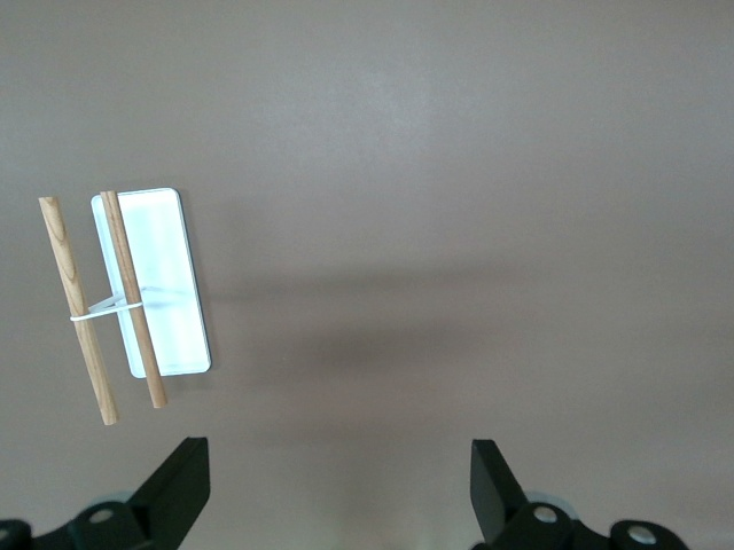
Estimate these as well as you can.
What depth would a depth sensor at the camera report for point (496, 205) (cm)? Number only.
54.1
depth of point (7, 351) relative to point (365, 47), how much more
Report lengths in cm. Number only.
8.3
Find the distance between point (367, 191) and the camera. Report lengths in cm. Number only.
53.8
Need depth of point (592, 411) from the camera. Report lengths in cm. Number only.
60.1
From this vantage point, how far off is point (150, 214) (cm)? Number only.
53.9
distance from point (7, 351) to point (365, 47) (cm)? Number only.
60.3
